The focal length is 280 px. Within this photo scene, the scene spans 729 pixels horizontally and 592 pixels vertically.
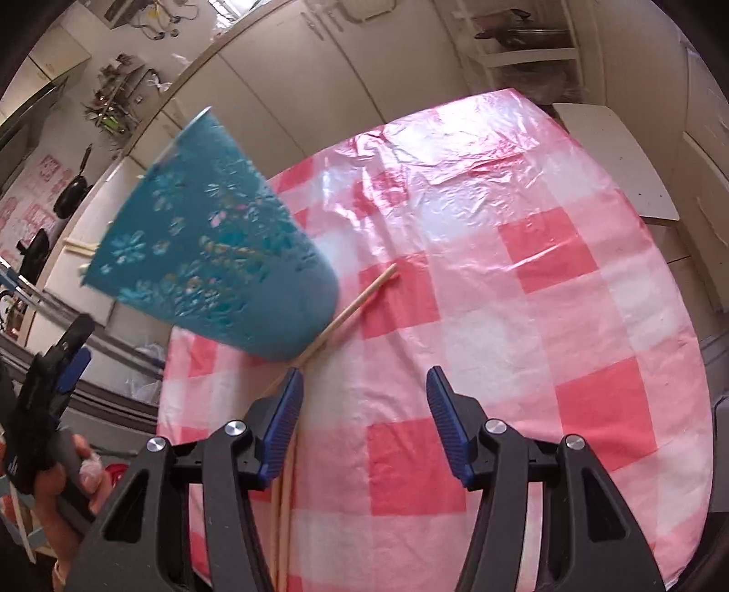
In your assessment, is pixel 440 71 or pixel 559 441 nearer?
pixel 559 441

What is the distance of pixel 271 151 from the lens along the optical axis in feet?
3.405

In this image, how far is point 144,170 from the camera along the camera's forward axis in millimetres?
954

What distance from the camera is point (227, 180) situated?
0.114 metres

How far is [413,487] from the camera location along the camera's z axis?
127 millimetres

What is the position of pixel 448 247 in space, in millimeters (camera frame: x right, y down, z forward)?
(58, -40, 187)

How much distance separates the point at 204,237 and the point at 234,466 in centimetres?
9.8

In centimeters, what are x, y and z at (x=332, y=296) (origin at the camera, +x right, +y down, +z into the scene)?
(-2.4, -0.6, 20.5)

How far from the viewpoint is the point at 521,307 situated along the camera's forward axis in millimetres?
145

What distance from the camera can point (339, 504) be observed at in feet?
0.455

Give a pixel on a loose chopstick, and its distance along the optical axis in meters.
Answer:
[360,296], 0.199 meters

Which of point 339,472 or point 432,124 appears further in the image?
point 432,124

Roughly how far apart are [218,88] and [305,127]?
0.412m

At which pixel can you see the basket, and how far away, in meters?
(214,264), 0.121 meters

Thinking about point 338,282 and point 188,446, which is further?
point 338,282

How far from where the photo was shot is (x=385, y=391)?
0.162 meters

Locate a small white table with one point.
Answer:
(615,154)

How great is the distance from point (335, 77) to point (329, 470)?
1.100 meters

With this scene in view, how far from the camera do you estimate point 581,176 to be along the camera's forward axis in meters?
0.152

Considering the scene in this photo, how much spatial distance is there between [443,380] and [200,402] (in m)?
0.246
